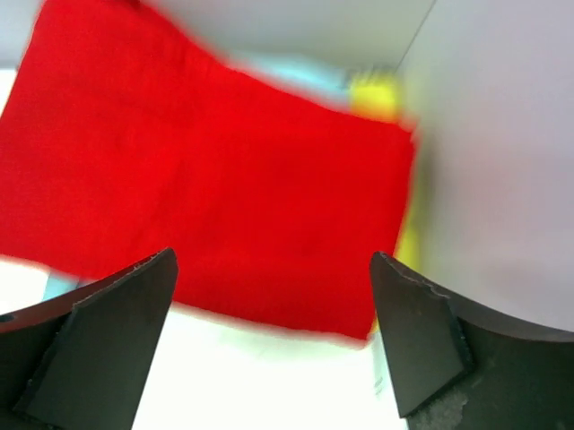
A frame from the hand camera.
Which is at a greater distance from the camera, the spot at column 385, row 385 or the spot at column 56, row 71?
The spot at column 385, row 385, it's more distant.
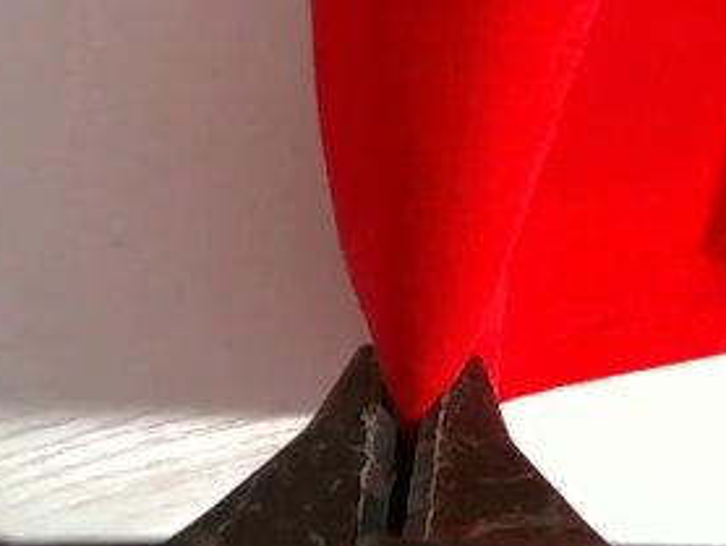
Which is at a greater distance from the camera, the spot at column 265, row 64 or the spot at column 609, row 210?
The spot at column 609, row 210, it's more distant.
